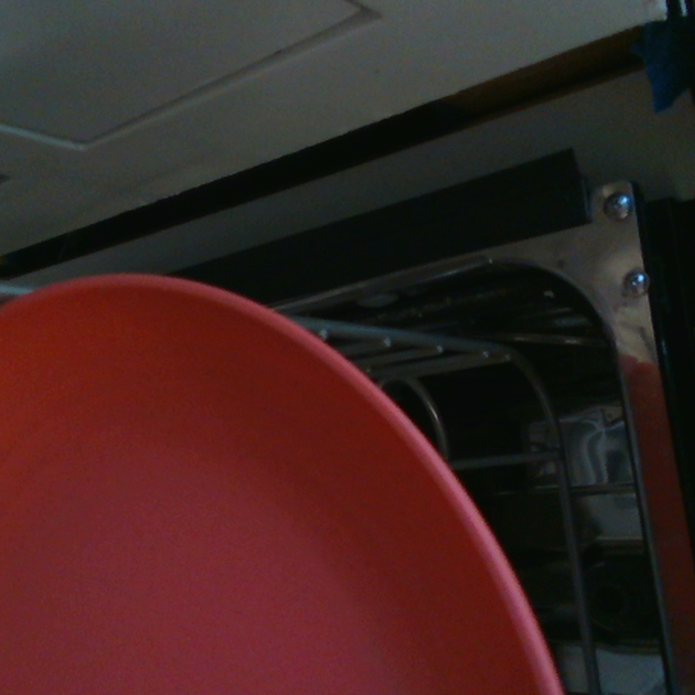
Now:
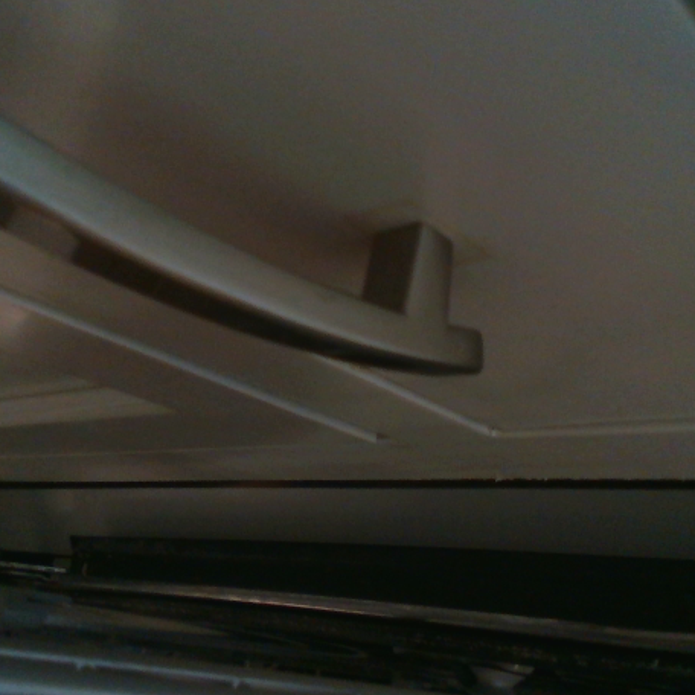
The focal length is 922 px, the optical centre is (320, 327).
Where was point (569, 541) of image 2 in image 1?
[225, 250]
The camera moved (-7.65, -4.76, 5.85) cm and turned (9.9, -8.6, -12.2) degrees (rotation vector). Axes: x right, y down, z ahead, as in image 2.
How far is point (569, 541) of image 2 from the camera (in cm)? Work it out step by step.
Match in image 1: (225, 250)
Lens distortion: small
Without the rotation = (225, 250) rotated by (-9.9, 8.6, 12.2) degrees = (364, 405)
Parallax in x = 364 − 569 = -205 px
Pixels from centre = 364 − 320 = 44 px
Depth = (focal length × move right − pixels from centre × move ahead) / parallax = (922 × (-7.65) − 44 × 5.85) / (-205) = (-7053.3 − 257.4) / (-205) = -7310.7 / (-205) = 35.7 cm
